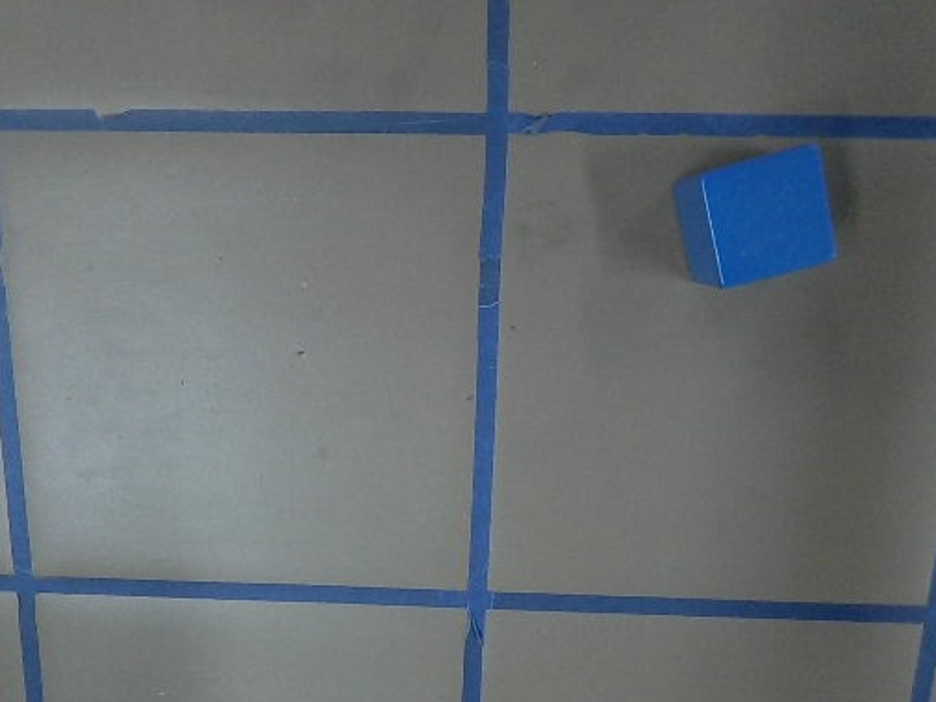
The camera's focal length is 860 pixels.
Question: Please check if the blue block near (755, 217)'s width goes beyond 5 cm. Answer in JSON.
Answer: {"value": true}

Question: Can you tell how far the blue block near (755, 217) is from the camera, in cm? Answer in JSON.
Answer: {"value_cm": 35.7}

